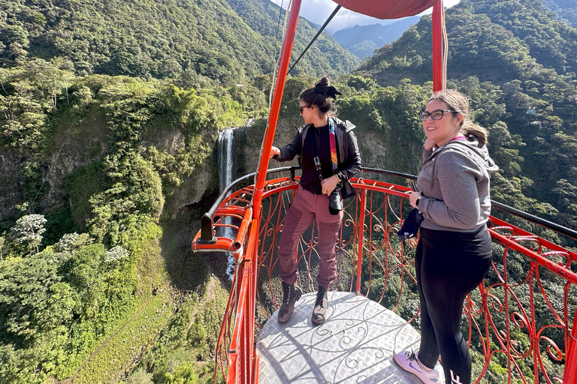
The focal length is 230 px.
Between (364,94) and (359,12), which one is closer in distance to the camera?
(359,12)

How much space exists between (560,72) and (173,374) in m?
32.5

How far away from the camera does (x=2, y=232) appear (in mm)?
9398

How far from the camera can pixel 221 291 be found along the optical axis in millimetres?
11078

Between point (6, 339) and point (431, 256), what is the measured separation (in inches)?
425

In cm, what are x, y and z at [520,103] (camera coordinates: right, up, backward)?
(1575, 605, -1557)

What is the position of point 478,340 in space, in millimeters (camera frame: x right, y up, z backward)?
(6778, -5307, -8156)

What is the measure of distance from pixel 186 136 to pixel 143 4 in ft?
92.8

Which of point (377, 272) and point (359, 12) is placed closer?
point (359, 12)

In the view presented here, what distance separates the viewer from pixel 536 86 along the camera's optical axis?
55.3 feet

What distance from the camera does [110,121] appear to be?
10344mm

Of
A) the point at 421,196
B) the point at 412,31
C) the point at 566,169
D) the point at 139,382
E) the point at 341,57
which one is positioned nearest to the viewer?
the point at 421,196

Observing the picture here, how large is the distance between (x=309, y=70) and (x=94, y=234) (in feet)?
126

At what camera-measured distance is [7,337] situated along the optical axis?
6.44 m

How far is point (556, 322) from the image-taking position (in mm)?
8266

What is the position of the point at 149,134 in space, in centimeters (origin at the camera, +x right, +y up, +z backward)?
(-662, 275, -1095)

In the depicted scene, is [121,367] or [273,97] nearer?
[273,97]

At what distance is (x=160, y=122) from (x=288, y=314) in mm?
11927

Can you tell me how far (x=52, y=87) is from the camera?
10508mm

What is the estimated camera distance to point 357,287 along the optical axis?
245 cm

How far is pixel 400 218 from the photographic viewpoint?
2217 millimetres

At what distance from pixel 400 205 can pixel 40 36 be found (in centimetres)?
2774

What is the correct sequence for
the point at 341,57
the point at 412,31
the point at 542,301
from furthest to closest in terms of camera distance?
the point at 341,57 > the point at 412,31 > the point at 542,301
